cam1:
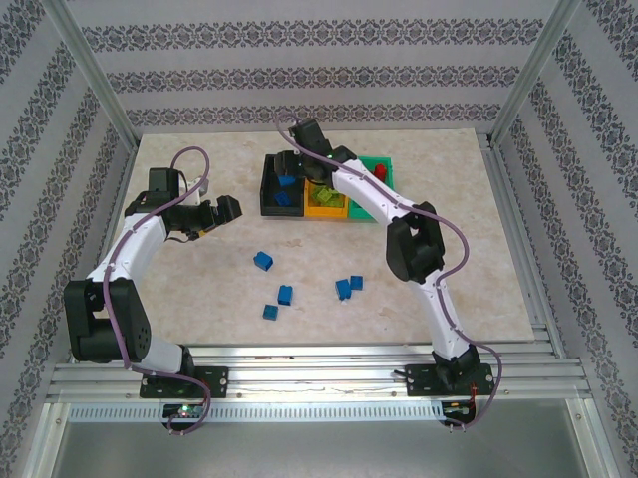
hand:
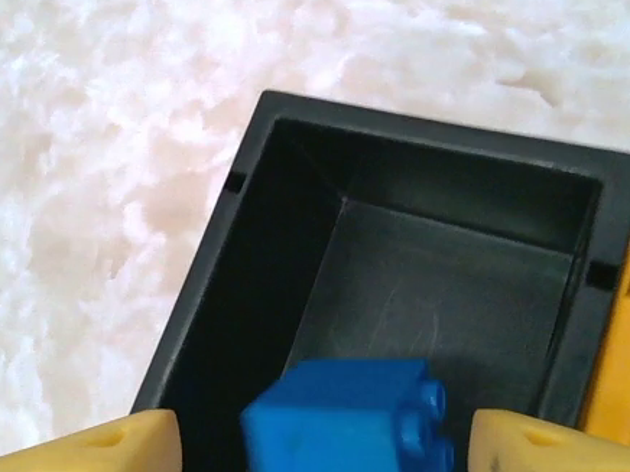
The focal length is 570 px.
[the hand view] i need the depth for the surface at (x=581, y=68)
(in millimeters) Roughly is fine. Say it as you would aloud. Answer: two hundred thirty-nine millimetres
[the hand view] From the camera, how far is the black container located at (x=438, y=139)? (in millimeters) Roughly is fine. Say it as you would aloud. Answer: one hundred sixty-seven millimetres
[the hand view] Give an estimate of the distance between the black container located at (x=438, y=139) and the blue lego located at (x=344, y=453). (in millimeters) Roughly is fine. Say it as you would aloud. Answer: ninety-one millimetres
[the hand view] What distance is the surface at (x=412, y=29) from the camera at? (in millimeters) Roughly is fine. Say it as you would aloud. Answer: two hundred seventy-three millimetres
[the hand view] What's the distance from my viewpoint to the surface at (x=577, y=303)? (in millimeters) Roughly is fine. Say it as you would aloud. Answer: one hundred forty-two millimetres
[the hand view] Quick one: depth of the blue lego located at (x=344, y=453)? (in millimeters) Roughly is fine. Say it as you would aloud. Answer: one hundred thirty-seven millimetres
